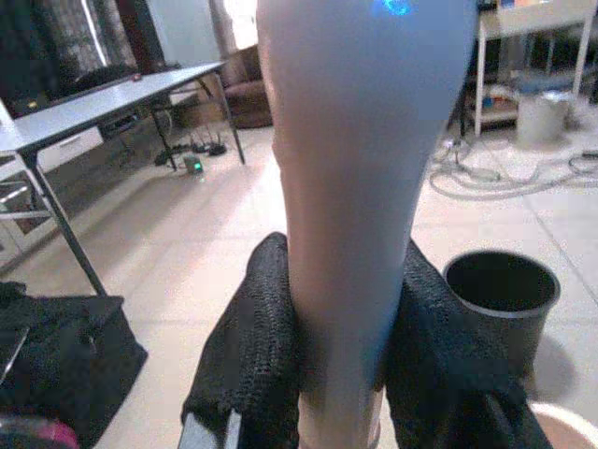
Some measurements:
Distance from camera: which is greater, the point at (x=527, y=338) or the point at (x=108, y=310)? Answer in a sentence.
The point at (x=108, y=310) is more distant.
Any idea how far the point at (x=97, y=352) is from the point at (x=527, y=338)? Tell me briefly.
Roughly 101.9 centimeters in a straight line.
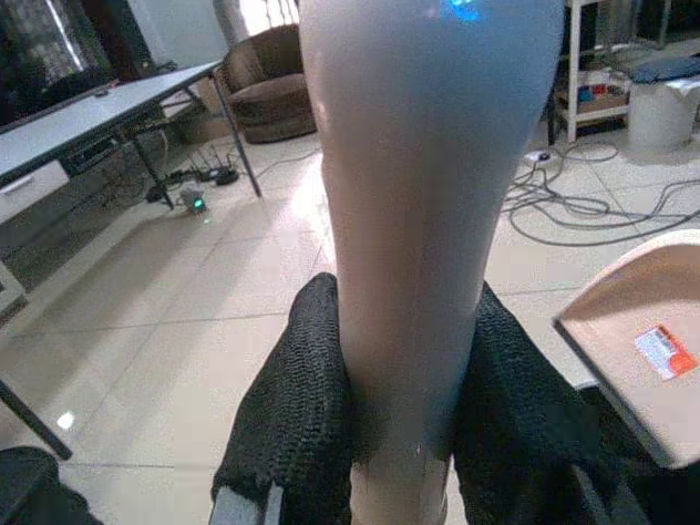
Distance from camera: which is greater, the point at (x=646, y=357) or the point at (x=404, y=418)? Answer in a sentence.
The point at (x=646, y=357) is more distant.
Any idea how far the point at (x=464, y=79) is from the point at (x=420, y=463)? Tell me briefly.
Roughly 5.8 centimeters in a straight line.
